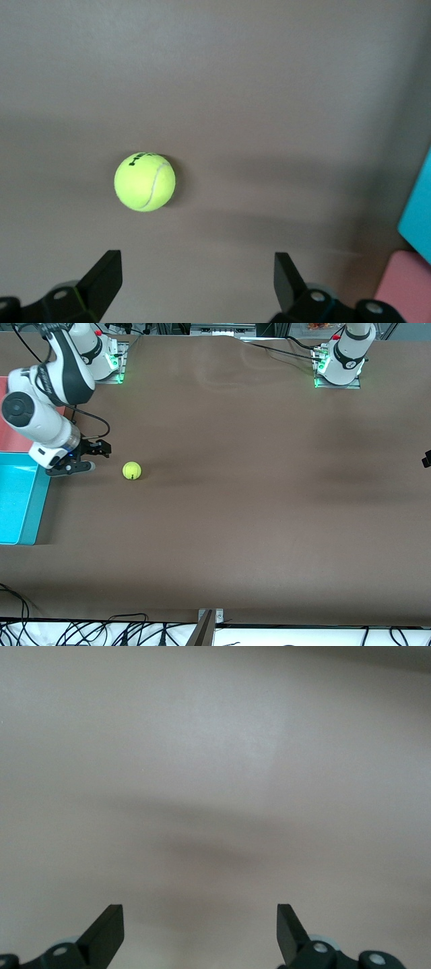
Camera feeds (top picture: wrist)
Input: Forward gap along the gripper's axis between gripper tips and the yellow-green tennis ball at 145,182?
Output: 3.9 in
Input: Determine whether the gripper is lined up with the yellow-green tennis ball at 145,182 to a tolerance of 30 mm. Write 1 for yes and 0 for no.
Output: 0
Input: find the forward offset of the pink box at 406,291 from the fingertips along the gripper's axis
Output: 5.6 in
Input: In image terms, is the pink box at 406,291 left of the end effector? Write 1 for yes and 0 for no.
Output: 0
